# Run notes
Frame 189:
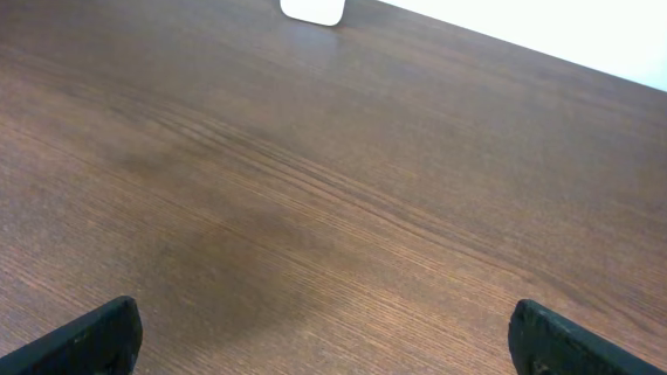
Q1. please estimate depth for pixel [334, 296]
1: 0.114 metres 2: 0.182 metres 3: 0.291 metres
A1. 3

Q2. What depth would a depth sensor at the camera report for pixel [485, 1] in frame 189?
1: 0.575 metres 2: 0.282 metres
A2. 1

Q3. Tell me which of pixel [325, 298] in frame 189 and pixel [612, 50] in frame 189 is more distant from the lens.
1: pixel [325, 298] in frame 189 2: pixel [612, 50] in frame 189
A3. 2

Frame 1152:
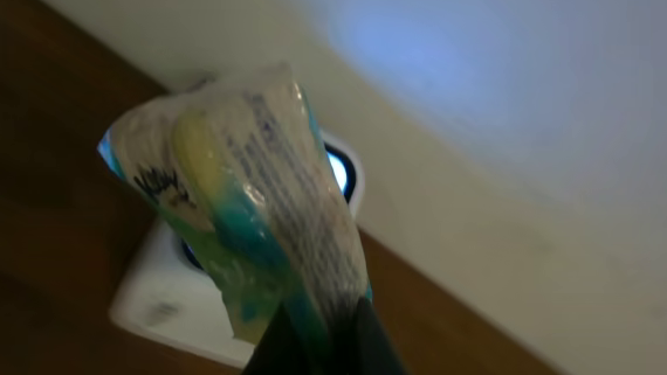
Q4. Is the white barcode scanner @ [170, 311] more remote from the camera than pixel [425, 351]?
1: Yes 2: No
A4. 2

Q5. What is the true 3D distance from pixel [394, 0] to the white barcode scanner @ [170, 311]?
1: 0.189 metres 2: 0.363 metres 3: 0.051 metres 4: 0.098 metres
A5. 1

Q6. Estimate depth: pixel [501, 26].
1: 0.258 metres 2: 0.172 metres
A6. 2

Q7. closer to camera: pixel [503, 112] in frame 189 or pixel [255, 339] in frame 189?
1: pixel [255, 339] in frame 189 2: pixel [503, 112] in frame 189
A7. 1

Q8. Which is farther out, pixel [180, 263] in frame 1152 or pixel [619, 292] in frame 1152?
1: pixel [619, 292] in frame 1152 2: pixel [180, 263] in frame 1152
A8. 1

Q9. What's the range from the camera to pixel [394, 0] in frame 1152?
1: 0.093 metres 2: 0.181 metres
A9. 2

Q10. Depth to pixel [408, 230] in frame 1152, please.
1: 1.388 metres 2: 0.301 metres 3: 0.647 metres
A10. 2

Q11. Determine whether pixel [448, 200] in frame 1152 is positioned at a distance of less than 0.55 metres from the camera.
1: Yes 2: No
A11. 1

